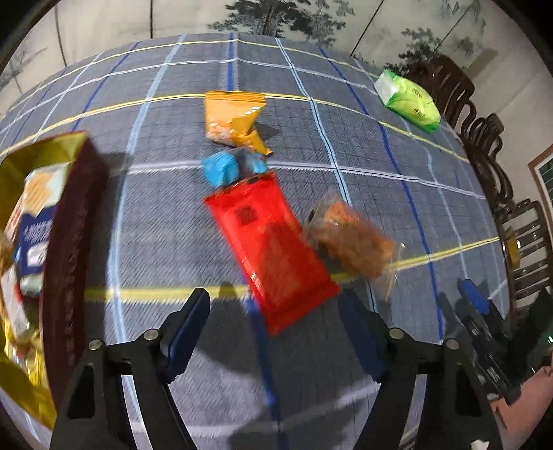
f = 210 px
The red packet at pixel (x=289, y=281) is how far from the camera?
~14 centimeters

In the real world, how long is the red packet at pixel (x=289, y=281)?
~11 centimeters

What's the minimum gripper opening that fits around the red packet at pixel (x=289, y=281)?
~5 centimeters

